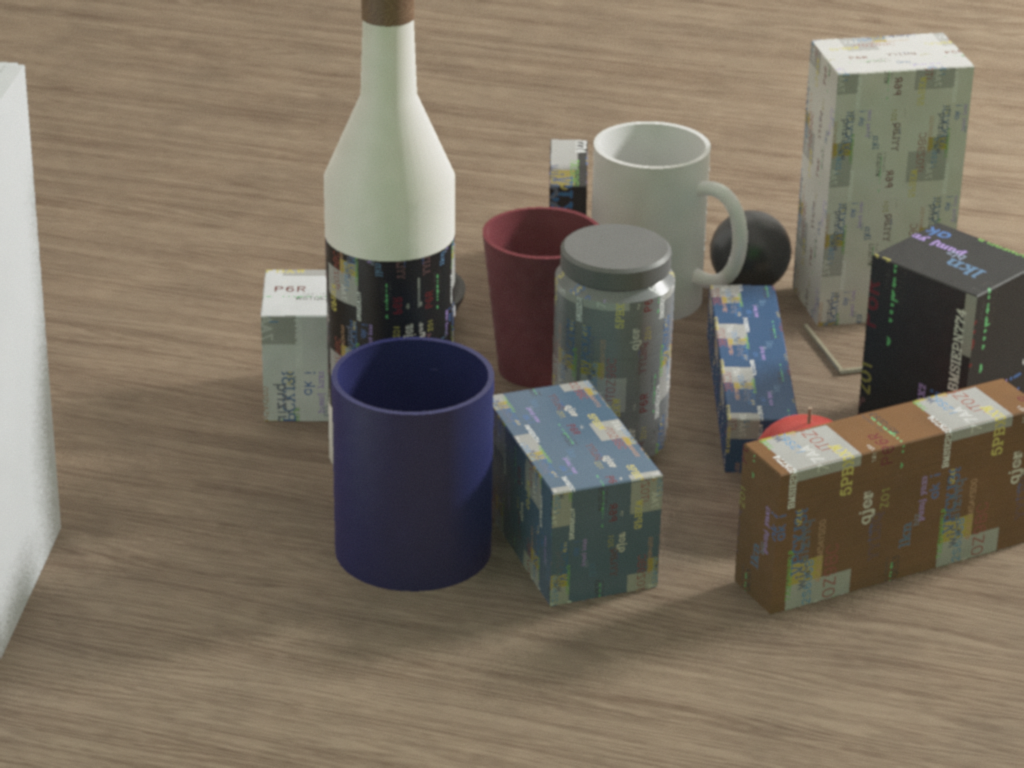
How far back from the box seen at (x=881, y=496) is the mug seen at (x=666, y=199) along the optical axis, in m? about 0.27 metres
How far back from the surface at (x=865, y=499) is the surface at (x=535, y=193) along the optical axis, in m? about 0.50 metres
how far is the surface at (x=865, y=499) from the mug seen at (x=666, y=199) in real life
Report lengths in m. about 0.34 metres
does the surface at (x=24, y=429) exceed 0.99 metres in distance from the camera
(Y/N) Y
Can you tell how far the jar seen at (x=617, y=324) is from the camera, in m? about 1.53 metres
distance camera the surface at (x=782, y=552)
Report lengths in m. about 1.43 metres
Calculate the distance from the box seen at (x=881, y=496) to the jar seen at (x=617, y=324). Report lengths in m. about 0.19 metres
